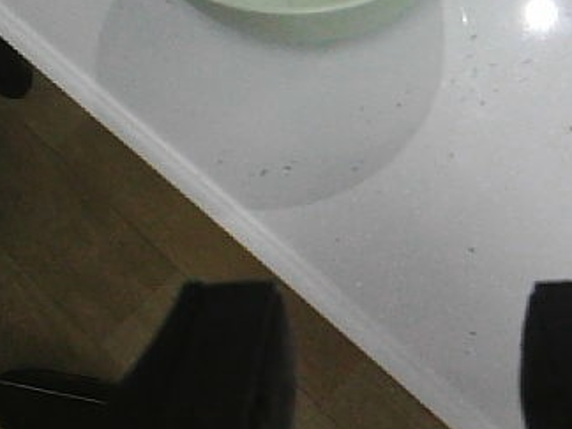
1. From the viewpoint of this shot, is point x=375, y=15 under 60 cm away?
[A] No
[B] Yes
B
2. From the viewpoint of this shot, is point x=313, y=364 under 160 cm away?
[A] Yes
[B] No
A
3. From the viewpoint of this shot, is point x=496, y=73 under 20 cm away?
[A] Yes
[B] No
B
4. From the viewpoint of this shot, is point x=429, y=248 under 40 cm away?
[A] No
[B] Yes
B
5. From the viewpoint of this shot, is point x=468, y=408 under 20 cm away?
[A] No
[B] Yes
A
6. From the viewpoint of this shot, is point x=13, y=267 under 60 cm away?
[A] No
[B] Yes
A
